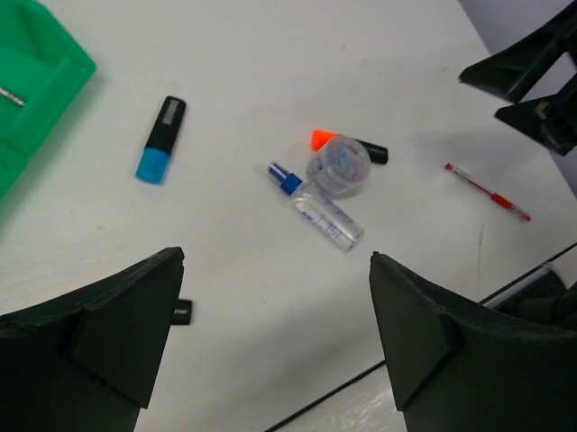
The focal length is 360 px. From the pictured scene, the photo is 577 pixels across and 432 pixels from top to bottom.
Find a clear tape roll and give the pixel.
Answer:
[341,166]

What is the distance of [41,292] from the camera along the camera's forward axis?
1.021 feet

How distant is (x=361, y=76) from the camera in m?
0.507

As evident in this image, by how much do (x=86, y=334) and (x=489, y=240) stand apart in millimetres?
520

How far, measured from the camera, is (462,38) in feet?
1.990

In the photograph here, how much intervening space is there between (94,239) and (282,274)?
0.190m

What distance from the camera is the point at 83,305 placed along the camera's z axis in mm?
85

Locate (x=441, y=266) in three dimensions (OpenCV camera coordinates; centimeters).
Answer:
(19.4, 6.1, 44.8)

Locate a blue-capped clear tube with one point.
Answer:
(315,206)

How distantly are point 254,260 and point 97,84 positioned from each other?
259mm

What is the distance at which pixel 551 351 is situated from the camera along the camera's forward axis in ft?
0.154

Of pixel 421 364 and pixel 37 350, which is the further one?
pixel 421 364

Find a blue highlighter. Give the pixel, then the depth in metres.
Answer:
(160, 139), 0.372 metres

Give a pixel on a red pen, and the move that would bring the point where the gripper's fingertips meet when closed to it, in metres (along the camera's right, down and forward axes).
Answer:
(492,195), offset (0.301, -0.051, 0.358)

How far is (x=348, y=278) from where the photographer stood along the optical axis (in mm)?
404

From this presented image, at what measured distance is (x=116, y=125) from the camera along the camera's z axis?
1.237 feet

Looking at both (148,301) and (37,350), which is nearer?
(37,350)

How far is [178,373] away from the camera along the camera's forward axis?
1.063 feet

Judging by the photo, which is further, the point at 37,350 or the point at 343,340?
the point at 343,340

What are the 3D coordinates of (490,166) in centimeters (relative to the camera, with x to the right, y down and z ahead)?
(30.5, -7.9, 53.0)

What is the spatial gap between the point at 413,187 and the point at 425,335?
413mm
